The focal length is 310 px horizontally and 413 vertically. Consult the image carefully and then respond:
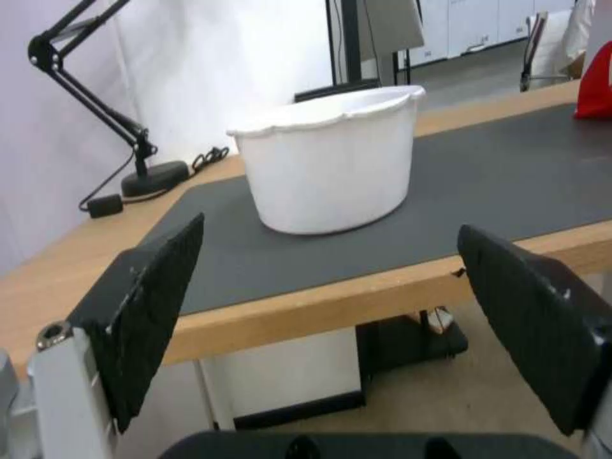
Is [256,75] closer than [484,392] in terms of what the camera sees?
Yes

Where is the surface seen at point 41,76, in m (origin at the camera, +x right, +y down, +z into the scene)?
(-0.661, -0.295, 0.768)

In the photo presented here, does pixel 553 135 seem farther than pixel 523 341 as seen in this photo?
Yes

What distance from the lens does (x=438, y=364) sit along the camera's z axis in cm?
124.6

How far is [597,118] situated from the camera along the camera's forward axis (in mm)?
490

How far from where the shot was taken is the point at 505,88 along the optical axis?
3.09 metres

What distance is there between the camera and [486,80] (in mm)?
3063

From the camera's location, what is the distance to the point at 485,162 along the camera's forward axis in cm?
42.6

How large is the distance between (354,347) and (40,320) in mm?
933

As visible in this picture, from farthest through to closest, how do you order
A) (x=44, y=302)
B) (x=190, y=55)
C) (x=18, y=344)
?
(x=190, y=55) → (x=44, y=302) → (x=18, y=344)

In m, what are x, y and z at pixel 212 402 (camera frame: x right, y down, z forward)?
(-0.313, 0.428, 1.044)

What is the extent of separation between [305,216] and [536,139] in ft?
1.29

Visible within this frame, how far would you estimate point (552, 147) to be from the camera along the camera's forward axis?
0.42 metres

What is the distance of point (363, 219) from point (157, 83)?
2.359ft

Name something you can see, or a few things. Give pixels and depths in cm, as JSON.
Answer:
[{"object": "bowl", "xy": [328, 160], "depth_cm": 29.6}]

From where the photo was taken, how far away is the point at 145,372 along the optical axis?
0.282ft

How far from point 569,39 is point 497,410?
5.800 feet

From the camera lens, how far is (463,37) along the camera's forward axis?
2.81 metres
